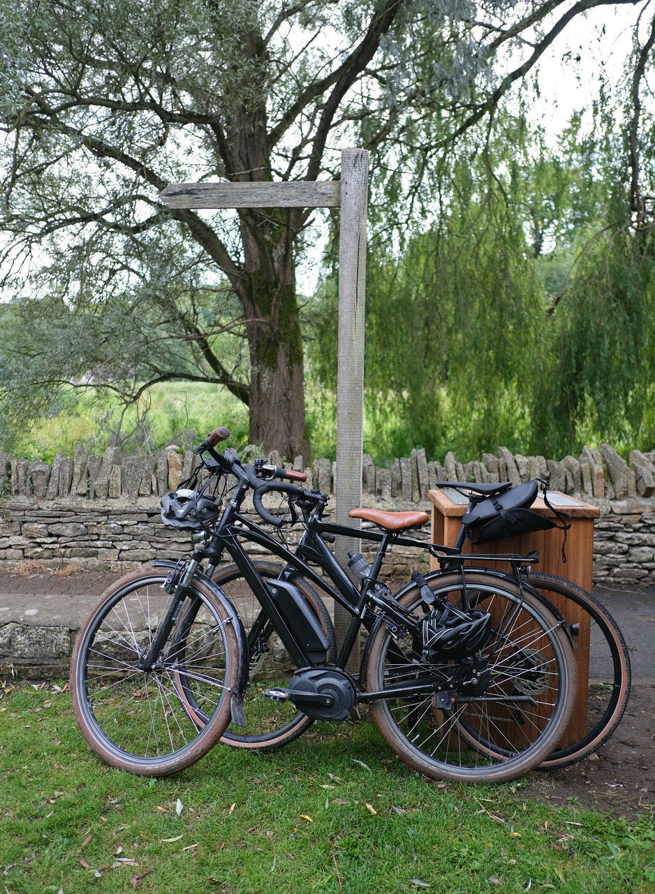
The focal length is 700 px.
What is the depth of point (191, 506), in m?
3.010
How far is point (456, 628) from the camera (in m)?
2.771
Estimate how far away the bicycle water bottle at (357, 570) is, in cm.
303.5
